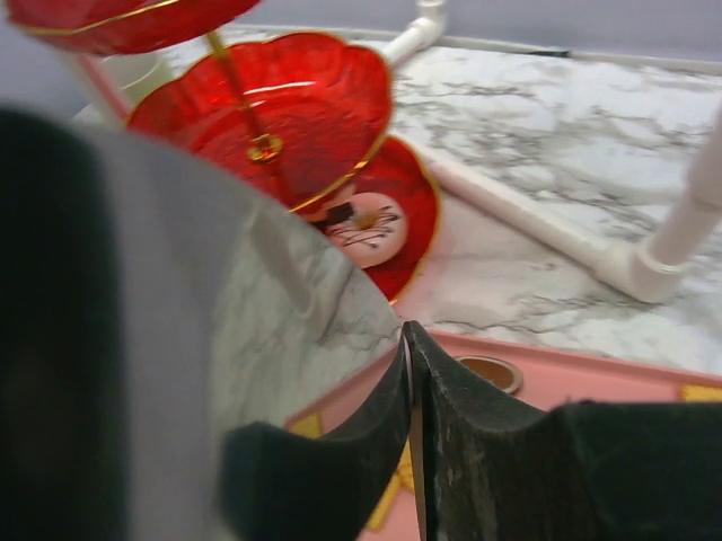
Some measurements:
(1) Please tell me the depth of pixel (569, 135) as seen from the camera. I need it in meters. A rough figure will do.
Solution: 0.43 meters
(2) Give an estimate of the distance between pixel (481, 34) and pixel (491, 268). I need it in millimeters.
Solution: 356 millimeters
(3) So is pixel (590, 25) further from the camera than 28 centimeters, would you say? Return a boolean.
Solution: True
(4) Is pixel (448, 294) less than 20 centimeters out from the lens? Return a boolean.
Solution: False
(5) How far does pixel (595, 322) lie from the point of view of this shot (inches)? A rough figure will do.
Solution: 13 inches
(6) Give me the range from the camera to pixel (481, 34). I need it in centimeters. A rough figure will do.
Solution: 55 centimeters
